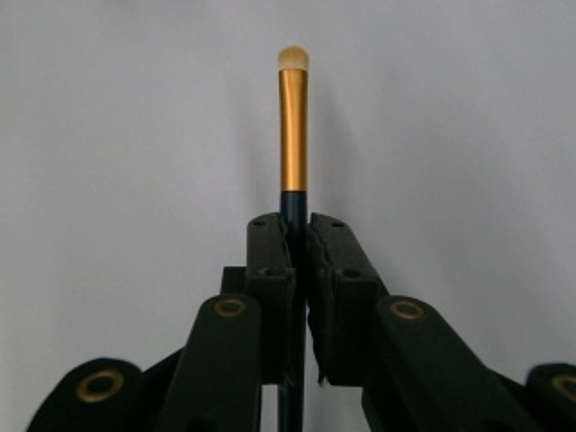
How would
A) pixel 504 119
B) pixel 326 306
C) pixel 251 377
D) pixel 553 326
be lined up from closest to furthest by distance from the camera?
pixel 251 377 → pixel 326 306 → pixel 553 326 → pixel 504 119

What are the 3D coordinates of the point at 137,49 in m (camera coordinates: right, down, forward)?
(-0.064, -0.071, 0.161)

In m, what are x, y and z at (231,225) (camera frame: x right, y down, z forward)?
(-0.021, 0.004, 0.140)

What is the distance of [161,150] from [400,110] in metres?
0.093

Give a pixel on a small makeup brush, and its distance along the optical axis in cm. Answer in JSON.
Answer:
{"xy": [292, 116], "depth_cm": 9.1}

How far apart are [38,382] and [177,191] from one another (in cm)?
8.1

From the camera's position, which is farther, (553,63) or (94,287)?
(553,63)

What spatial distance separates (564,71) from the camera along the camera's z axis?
0.156 metres

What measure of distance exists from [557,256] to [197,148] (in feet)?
0.429

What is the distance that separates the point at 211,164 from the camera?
0.481 feet

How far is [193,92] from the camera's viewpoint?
0.509 ft

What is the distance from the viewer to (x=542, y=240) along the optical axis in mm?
138

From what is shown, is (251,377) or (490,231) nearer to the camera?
(251,377)

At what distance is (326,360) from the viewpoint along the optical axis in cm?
7.6

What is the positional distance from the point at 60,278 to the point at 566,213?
0.587 feet

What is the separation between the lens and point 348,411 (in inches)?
4.31

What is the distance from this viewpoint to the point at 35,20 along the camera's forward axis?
0.167 m

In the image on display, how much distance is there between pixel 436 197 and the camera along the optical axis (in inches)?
5.61
